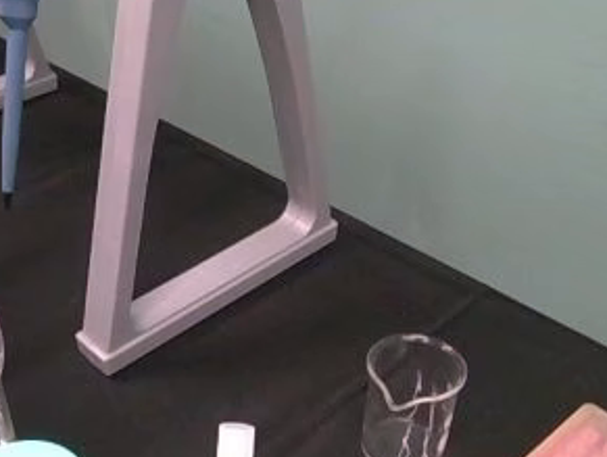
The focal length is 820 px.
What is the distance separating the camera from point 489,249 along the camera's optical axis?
0.795 meters

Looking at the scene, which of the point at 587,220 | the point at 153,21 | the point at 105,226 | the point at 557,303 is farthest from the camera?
the point at 557,303

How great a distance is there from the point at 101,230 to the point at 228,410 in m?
0.101

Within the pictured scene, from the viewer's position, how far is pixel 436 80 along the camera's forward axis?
2.458ft

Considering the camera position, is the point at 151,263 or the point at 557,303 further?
the point at 557,303

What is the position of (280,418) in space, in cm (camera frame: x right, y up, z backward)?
(-1.1, -8.7, -37.3)

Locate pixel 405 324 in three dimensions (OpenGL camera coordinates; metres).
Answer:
(0.051, -0.049, -0.428)

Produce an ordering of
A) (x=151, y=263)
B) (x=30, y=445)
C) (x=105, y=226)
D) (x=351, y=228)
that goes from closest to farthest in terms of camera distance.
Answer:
1. (x=30, y=445)
2. (x=105, y=226)
3. (x=151, y=263)
4. (x=351, y=228)

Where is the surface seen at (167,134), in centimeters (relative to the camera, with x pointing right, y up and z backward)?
(-9.5, 6.5, -57.2)

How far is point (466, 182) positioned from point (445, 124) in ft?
0.186

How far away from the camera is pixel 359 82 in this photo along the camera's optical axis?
0.809 m

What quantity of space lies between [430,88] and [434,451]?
469 mm

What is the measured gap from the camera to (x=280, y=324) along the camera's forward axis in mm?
423

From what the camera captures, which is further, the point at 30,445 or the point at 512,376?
the point at 512,376

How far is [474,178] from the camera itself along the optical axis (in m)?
0.770

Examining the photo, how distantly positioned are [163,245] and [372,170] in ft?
1.342

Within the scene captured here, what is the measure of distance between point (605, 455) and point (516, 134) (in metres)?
0.452

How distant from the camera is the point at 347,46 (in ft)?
2.623

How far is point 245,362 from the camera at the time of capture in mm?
400

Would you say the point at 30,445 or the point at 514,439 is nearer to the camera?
the point at 30,445

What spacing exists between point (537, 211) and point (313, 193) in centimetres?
34.2

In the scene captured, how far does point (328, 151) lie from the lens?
2.885ft

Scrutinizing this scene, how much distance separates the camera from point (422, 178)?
31.98 inches
